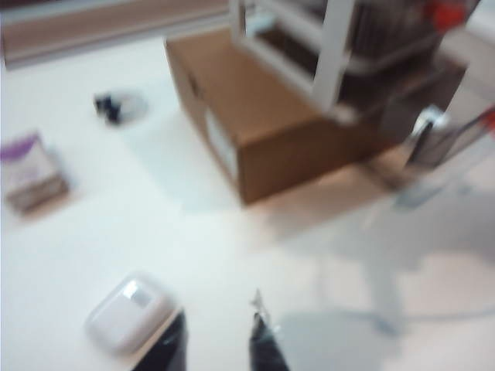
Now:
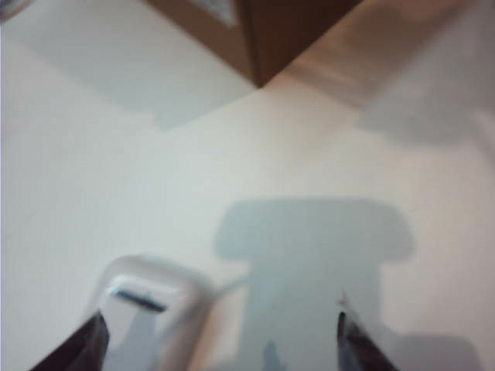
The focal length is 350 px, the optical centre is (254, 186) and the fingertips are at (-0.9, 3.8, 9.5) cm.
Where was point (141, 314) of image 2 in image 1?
[133, 306]
